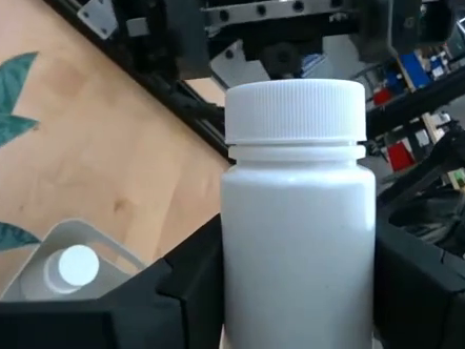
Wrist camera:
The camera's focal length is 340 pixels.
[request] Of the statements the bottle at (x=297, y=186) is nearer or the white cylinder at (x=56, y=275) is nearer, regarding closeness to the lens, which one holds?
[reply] the bottle is nearer
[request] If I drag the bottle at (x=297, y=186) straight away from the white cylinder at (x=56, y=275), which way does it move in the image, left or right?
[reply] right
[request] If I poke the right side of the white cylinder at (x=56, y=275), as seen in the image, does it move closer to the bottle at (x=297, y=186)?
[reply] no
